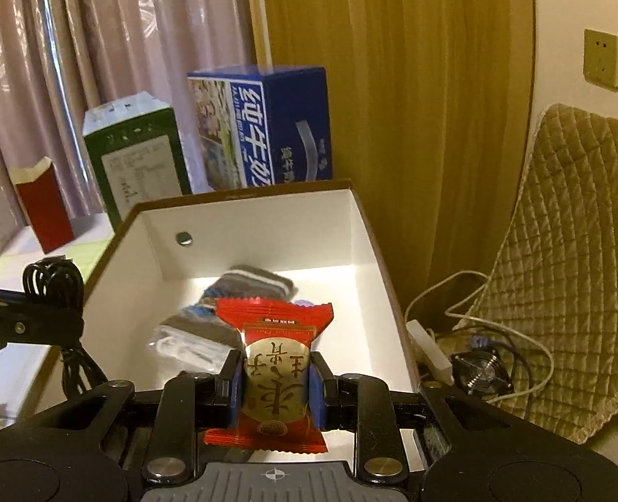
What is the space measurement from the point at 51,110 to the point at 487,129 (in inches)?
60.00

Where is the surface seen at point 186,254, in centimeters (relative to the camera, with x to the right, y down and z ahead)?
(-14.7, 0.3, 43.2)

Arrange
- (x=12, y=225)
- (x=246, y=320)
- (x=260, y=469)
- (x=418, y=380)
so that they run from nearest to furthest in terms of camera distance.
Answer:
(x=260, y=469) < (x=246, y=320) < (x=418, y=380) < (x=12, y=225)

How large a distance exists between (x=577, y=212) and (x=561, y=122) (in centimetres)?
14.8

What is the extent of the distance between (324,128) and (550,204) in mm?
403

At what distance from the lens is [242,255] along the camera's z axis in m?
0.436

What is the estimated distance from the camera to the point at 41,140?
4.040 ft

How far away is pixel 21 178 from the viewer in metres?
0.474

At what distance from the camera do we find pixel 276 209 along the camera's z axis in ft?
1.325

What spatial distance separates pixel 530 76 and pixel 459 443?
0.761 meters

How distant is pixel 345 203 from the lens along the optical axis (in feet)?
1.329

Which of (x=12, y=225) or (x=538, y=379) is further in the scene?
(x=12, y=225)

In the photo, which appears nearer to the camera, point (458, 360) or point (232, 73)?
point (232, 73)

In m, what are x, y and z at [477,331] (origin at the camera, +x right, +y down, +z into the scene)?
(0.371, 0.169, 0.739)

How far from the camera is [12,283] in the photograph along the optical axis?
476 mm

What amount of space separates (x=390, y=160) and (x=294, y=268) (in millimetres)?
316

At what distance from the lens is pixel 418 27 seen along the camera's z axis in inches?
20.44

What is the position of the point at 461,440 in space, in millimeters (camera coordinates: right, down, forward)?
(31, 37, 62)

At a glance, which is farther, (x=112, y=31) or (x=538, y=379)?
(x=112, y=31)

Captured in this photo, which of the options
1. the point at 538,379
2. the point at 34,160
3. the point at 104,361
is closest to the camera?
the point at 104,361

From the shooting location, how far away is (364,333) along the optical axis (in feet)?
1.199

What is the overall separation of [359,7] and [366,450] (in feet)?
2.000

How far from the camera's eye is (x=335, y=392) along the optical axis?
9.9 centimetres
